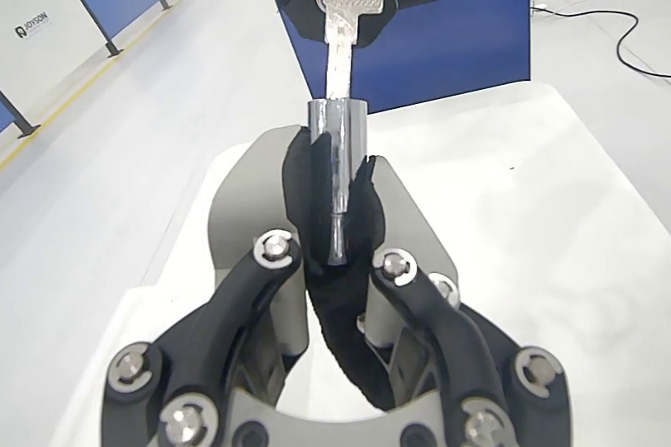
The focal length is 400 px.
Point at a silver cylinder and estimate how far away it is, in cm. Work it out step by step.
Position in the image: (343, 119)
Edges: (337, 99), (337, 265)
Apparent span = 265 - 99 = 166 px
Real span ~ 4.8 cm
Depth = focal length * real span / apparent span = 400 * 4.8 / 166 = 11.6 cm
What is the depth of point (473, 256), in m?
0.426
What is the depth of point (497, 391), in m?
0.064
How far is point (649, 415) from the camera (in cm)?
27.3
